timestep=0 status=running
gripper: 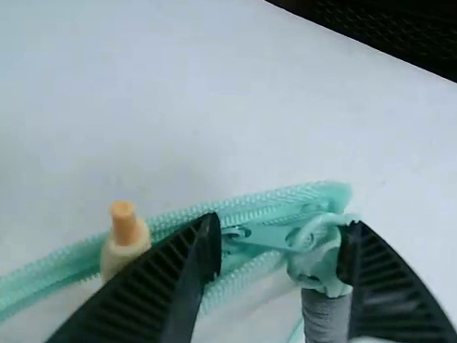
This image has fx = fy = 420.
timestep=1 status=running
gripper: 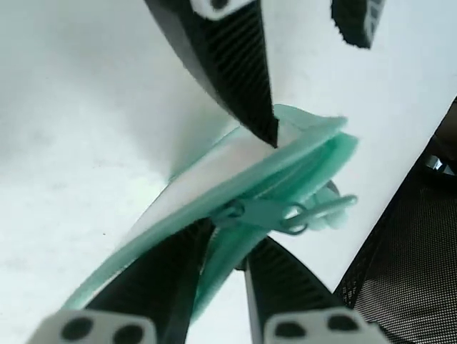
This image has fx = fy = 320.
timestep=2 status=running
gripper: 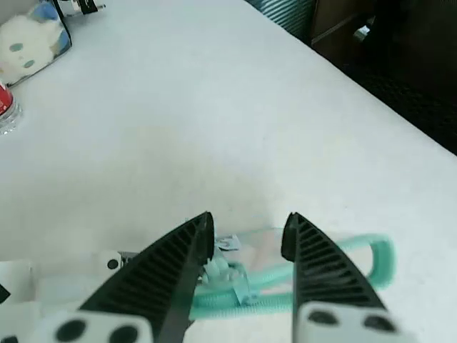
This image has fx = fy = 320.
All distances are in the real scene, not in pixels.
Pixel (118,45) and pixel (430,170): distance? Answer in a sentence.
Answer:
It comes to 485 millimetres.
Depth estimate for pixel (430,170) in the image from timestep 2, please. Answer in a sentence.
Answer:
It's roughly 439 millimetres from the lens.
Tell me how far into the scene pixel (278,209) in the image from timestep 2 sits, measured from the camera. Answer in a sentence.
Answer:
The depth is 397 millimetres.
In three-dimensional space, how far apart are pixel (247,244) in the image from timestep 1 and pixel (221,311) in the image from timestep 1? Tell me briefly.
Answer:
About 313 millimetres apart.
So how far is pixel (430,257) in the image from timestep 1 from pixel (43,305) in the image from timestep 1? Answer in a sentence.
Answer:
My estimate is 595 millimetres.
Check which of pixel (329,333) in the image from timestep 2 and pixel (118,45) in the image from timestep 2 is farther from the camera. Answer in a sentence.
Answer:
Pixel (118,45) in the image from timestep 2 is more distant.
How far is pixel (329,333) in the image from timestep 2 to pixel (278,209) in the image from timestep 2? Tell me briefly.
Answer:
Straight line: 326 millimetres.
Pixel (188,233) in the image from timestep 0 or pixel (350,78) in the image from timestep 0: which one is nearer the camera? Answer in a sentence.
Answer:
Pixel (188,233) in the image from timestep 0 is in front.
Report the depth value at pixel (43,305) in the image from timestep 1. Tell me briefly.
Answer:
Approximately 294 millimetres.
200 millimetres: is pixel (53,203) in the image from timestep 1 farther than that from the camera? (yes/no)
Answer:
yes
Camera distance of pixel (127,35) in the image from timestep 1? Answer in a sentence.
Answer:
Its depth is about 240 millimetres.
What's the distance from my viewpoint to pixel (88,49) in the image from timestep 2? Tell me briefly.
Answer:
Around 486 millimetres.
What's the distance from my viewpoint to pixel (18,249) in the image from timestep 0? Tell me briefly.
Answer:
Approximately 283 millimetres.
